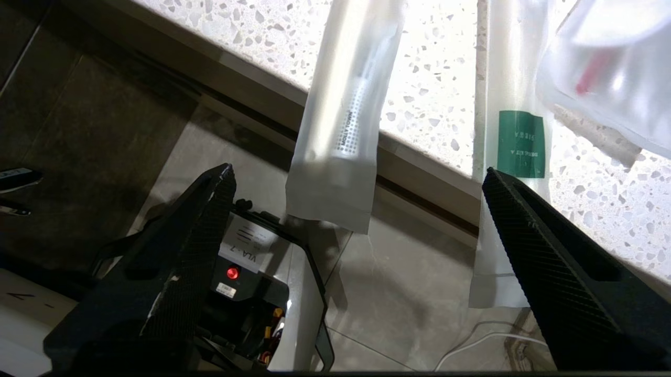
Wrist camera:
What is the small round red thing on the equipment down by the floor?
It looks like a red button or indicator light on the machine.
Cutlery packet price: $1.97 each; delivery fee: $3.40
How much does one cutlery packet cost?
$1.97 each
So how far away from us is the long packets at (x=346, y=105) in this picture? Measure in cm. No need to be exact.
15 cm
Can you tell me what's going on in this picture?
A black gripper reaches down toward long translucent packets that hang over the edge of a speckled white countertop, with a tiled floor and some equipment below.
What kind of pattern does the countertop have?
It is white with scattered grey speckles, like terrazzo.
